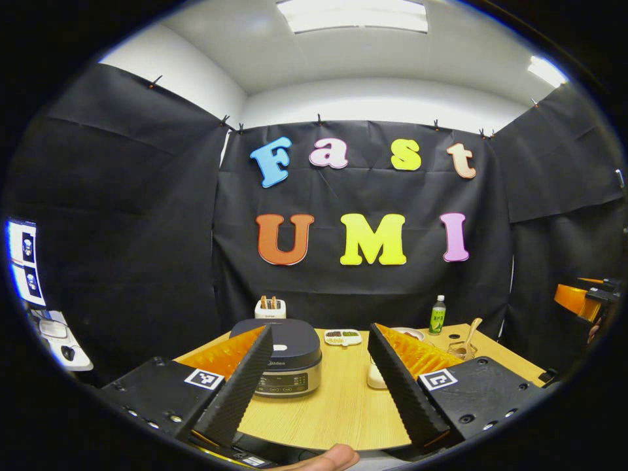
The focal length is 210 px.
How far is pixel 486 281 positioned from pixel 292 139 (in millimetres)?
1564

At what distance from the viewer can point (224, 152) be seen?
4.012ft

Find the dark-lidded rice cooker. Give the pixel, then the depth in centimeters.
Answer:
[287, 356], 33.3 centimeters

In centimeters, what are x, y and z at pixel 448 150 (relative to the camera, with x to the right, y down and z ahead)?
(84.5, -62.7, 102.7)

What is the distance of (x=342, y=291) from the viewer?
1045 millimetres

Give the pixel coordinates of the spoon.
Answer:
[472, 330]

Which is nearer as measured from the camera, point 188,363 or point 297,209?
point 188,363

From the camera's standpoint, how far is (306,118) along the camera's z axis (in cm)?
125.8

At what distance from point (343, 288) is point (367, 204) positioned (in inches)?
20.97

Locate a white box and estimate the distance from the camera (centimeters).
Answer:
[270, 307], 80.1 centimeters

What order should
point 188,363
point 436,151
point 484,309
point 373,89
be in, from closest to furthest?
point 188,363, point 484,309, point 436,151, point 373,89

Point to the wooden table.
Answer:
(336, 412)

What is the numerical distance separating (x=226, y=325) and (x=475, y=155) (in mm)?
2007

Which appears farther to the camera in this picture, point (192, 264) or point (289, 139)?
point (289, 139)

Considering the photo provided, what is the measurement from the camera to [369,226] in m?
1.092

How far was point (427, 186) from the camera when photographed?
3.438ft

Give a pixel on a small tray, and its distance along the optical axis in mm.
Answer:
(343,337), 797 mm

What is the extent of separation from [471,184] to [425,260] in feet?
2.023

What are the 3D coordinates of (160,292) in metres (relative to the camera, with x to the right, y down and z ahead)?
(-0.764, 0.311, 0.785)

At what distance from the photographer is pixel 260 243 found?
1.124 metres

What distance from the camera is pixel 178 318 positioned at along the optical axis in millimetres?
840

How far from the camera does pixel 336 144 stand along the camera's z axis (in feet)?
3.822
